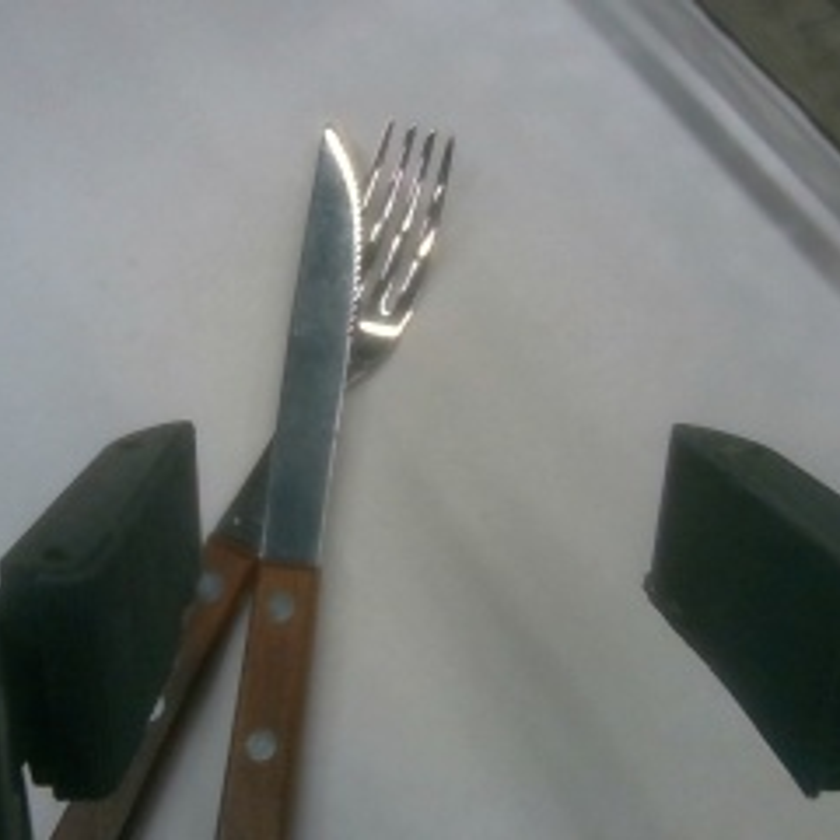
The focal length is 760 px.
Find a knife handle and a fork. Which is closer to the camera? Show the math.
Knife handle: at (285, 600), depth ≈ 15.9 cm
Fork: at (404, 194), depth ≈ 19.4 cm
Compare the depths: 15.9 < 19.4
Closer to the camera: knife handle
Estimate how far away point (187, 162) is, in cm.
20.2
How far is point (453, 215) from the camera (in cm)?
19.1
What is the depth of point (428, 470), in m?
0.17
